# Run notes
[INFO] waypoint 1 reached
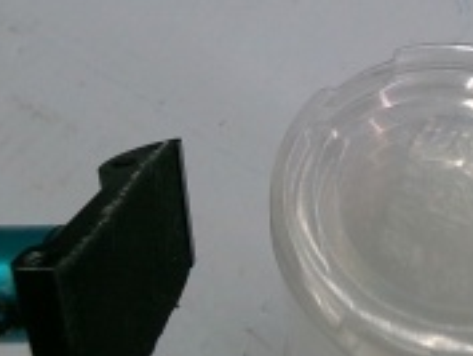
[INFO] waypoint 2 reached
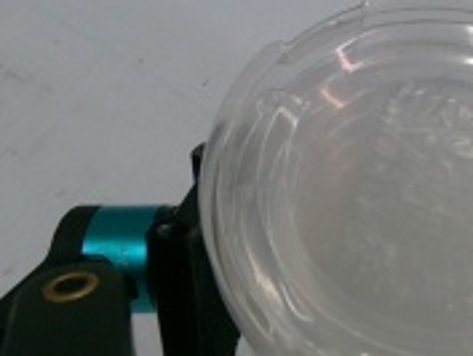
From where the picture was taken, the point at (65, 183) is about 28.6 centimetres away.
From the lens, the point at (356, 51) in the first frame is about 32.5 centimetres away.
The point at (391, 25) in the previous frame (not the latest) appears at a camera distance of 33.3 centimetres.
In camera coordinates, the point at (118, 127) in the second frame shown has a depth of 29.5 centimetres.
